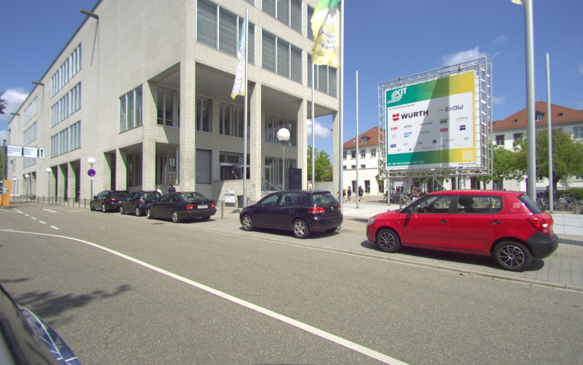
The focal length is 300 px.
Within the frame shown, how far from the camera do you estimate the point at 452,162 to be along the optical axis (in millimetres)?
9980

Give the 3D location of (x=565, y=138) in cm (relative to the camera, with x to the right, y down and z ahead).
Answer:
(2010, -302, 2187)

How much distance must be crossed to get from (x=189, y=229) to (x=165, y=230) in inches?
38.4

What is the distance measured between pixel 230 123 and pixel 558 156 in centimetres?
2883

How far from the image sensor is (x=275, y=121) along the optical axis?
103 feet

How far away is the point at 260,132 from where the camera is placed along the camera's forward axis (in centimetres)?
2221

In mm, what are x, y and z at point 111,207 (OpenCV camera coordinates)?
(-11442, 1658, 19731)

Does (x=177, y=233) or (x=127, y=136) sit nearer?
(x=177, y=233)

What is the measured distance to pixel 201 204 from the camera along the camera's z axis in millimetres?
13867

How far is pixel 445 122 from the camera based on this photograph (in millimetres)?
10142

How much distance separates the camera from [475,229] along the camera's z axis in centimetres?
607

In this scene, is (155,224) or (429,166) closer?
(429,166)

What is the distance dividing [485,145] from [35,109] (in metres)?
68.4

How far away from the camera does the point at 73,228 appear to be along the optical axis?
40.6ft

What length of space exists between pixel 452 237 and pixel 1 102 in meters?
50.8

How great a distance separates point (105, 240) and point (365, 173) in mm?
52570

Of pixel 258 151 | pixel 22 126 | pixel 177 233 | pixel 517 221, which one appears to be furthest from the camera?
pixel 22 126

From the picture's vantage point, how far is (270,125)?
3189cm

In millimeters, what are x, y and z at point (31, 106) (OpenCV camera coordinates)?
(-47437, -13567, 56295)

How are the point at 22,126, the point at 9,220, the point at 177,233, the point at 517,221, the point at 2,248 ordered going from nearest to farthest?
the point at 517,221 < the point at 2,248 < the point at 177,233 < the point at 9,220 < the point at 22,126

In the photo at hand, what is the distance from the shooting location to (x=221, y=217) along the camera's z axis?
16.3 meters

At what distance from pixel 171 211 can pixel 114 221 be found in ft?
12.9

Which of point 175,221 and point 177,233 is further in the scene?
point 175,221
